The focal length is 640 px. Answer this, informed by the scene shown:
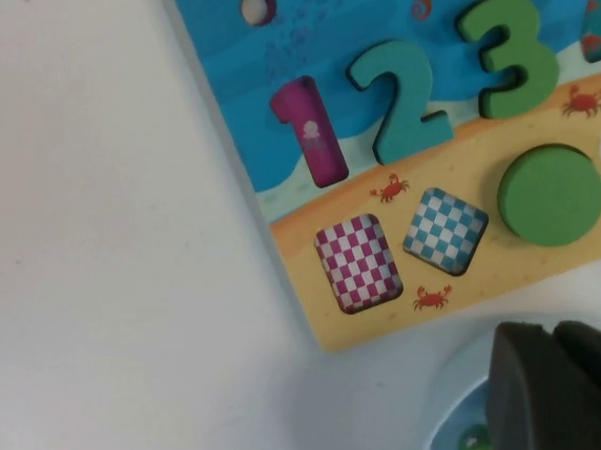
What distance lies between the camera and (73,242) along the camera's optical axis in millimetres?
251

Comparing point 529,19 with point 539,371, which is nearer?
point 539,371

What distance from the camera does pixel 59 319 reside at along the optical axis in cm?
25.7

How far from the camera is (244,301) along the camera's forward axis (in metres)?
0.252

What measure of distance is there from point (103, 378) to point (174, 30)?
14.0cm

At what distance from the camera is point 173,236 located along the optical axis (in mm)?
248

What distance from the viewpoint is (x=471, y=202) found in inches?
9.04

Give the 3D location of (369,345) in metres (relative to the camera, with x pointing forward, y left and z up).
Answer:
(0.252, -0.027, -0.048)

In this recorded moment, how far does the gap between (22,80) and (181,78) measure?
0.059 metres

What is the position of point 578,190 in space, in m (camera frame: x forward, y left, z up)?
(0.221, -0.096, 0.012)

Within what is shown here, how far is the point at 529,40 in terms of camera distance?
210mm

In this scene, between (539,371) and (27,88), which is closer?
(539,371)

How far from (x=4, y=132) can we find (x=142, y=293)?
79 millimetres

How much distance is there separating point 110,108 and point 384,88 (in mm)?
101

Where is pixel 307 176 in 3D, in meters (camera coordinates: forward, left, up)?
(0.230, -0.002, 0.017)

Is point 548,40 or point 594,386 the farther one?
point 548,40

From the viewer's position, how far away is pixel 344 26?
0.215 m

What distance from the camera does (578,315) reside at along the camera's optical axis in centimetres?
24.5

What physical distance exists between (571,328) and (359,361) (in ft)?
0.489

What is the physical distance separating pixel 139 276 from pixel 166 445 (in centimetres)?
7.3

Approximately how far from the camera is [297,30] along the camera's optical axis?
0.710ft
